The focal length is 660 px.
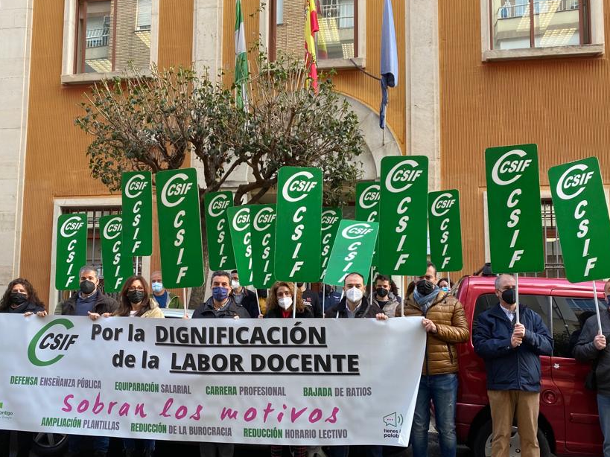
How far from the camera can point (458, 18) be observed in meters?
12.4

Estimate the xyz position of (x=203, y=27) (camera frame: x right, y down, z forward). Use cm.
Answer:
(-199, -393, 1299)

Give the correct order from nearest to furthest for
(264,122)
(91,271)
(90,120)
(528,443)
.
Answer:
1. (528,443)
2. (91,271)
3. (264,122)
4. (90,120)

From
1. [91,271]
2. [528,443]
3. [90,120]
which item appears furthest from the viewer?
[90,120]

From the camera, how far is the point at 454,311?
5.57 metres

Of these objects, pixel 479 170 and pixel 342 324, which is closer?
pixel 342 324

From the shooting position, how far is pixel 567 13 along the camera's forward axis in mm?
12328

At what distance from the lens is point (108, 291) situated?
7303 millimetres

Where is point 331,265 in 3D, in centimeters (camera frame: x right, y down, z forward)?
(24, 35, 614)

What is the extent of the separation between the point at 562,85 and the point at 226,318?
28.2ft

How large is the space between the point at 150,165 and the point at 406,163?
5.34 meters

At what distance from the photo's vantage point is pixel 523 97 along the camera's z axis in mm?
11914

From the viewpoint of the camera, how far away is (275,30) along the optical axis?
13.3m

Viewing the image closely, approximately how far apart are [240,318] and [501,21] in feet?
29.7

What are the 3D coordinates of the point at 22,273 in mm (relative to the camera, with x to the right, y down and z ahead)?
(-5643, 901, 13024)

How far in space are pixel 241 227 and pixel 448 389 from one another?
109 inches

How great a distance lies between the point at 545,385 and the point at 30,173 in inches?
436

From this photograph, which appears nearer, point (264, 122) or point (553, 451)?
point (553, 451)

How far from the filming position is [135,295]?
250 inches

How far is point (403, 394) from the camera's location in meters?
5.49

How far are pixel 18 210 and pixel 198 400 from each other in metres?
9.01

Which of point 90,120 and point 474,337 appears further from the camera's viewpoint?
point 90,120

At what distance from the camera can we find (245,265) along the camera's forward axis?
6.89 metres
